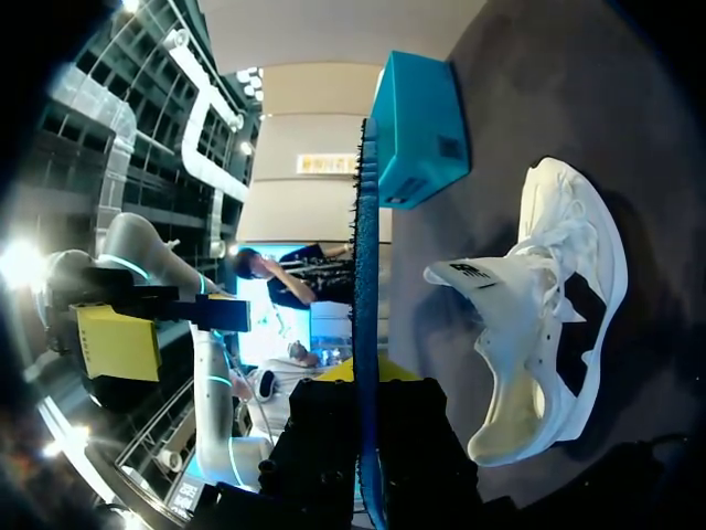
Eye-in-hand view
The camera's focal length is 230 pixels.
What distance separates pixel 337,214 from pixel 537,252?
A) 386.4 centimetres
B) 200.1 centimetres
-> B) 200.1 centimetres
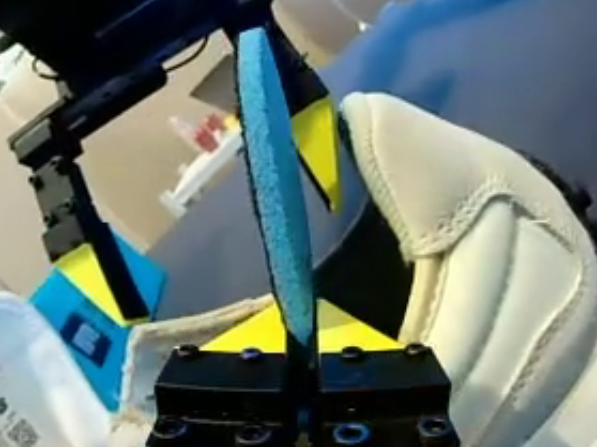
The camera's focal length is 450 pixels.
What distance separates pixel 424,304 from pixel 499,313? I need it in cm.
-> 1.8 centimetres
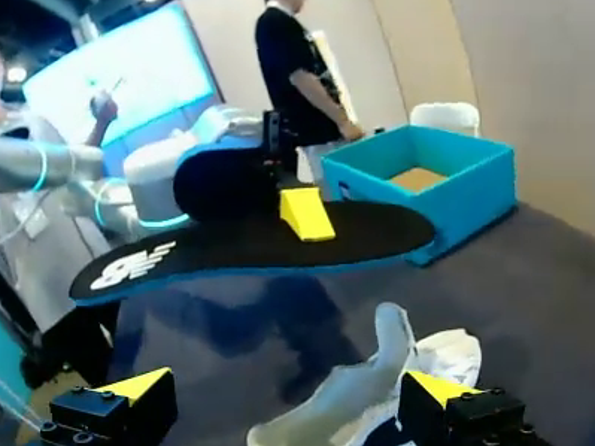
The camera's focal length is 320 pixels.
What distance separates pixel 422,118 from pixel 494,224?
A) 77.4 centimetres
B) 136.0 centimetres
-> B) 136.0 centimetres
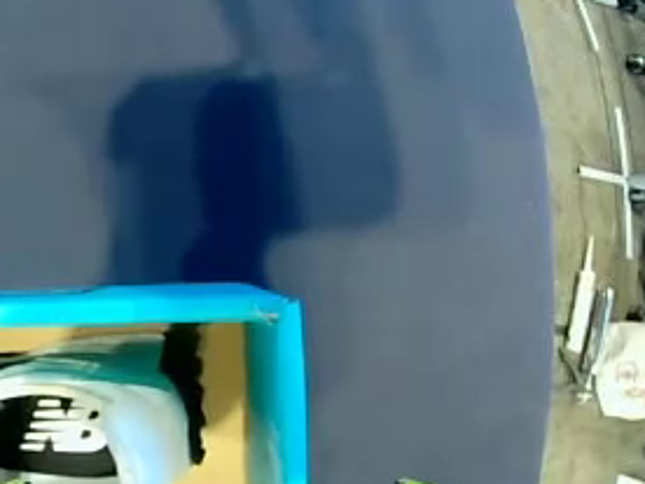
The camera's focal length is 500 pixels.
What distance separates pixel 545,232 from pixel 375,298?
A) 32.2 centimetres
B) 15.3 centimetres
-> B) 15.3 centimetres
